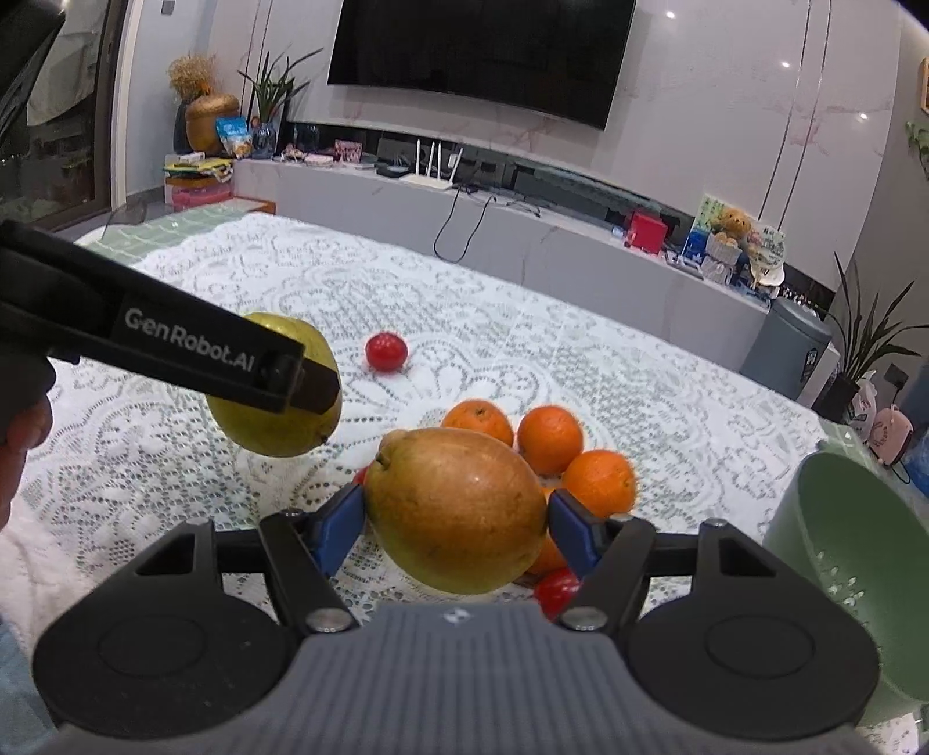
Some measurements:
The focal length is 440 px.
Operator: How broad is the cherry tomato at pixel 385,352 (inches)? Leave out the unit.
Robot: 1.3
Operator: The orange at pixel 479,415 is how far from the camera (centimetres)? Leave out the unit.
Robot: 25.7
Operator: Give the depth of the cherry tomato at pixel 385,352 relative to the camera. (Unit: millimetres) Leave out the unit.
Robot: 325
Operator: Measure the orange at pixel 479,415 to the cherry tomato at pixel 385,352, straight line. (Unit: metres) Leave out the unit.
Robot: 0.105
